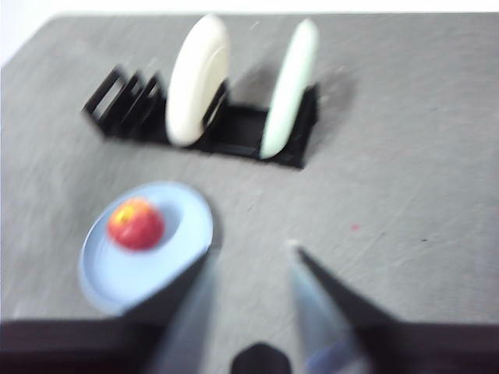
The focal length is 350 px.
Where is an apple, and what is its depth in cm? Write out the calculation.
Location: (136, 225)
Edges: (118, 207), (155, 244)
Size in pixels = √((155 - 118)² + (244 - 207)²) = 52 px
Real size ≈ 7.3 cm
Depth = focal length · real size / size in pixels = 350 · 7.3 / 52 = 49.1 cm
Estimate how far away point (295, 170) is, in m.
0.58
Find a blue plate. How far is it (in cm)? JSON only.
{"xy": [118, 276], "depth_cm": 50.9}
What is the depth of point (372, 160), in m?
0.56
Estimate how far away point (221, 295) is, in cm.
48.2
